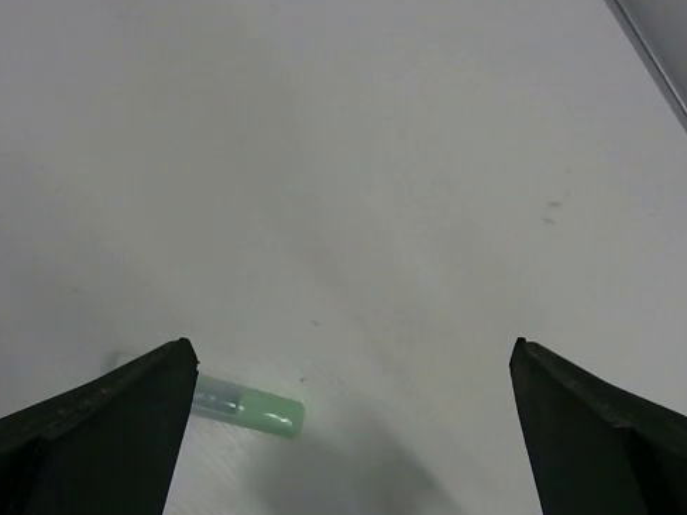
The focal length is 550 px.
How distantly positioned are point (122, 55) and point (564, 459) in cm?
35.8

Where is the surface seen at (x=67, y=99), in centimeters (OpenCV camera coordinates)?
(-16.6, -9.5, 34.5)

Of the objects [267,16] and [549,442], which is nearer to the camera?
[549,442]

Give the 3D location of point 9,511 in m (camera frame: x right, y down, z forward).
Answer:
(-0.046, 0.035, 0.077)

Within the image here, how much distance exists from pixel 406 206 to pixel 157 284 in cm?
18.8

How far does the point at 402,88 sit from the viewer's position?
44.2 centimetres

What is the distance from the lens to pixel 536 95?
49.8 cm

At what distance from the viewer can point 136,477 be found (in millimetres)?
115

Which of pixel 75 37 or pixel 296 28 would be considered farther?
pixel 296 28

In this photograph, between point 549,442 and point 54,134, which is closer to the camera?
point 549,442

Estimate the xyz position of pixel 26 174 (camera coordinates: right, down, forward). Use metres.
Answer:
(-0.182, -0.047, 0.329)

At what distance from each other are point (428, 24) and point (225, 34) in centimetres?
17.2

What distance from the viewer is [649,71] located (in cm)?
58.2

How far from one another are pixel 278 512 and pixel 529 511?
0.201 meters

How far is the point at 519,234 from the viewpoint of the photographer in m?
0.460

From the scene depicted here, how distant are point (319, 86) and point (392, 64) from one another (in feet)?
0.228

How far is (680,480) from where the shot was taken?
6.6cm

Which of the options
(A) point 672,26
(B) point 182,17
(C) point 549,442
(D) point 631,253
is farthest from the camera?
(A) point 672,26

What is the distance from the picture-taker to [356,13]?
438 mm

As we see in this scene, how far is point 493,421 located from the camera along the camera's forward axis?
1.360 feet

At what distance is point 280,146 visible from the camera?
1.286 feet

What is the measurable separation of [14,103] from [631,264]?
1.644ft

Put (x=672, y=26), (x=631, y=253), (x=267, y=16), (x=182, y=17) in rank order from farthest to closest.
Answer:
(x=672, y=26), (x=631, y=253), (x=267, y=16), (x=182, y=17)
